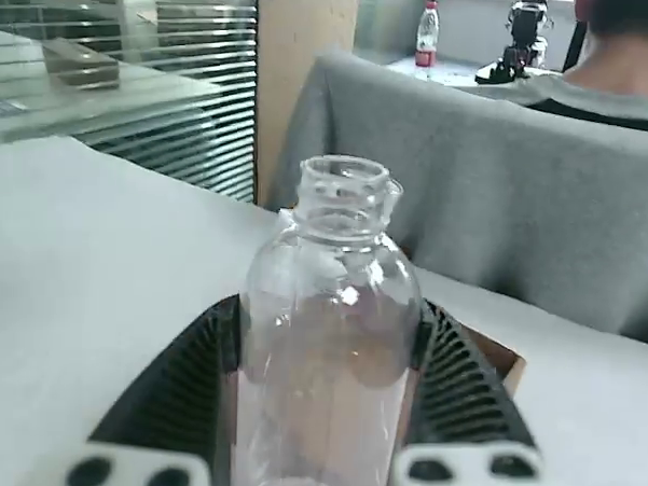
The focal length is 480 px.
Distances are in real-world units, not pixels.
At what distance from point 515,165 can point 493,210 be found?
0.158ft

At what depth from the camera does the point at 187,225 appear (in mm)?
563

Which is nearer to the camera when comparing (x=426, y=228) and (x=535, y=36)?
(x=426, y=228)

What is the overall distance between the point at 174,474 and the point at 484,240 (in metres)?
0.440

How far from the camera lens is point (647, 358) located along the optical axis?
441 millimetres

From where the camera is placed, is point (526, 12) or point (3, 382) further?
point (526, 12)

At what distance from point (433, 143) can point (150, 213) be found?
0.336 metres

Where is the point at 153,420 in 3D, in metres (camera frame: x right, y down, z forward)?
(-0.030, 0.031, 0.086)

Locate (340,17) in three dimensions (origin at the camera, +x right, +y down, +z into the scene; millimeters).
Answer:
(44, -610, 1325)

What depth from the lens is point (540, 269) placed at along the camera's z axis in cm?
45.8

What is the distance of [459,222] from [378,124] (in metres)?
0.127

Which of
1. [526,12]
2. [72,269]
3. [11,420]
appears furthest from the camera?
[526,12]

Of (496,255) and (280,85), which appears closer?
(496,255)

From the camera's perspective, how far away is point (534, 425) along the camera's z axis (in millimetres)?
357

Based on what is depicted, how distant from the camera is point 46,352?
0.366 meters

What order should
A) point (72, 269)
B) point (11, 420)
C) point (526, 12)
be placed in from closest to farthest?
point (11, 420) < point (72, 269) < point (526, 12)

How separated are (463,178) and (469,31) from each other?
1888 mm

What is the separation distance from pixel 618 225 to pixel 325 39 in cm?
105.3

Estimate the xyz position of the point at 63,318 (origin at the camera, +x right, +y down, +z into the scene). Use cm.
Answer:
(-21.2, 6.1, 40.1)

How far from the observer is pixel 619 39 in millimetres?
485

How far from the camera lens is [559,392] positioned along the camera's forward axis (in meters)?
0.391

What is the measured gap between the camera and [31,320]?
395mm

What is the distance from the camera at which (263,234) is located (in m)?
0.564
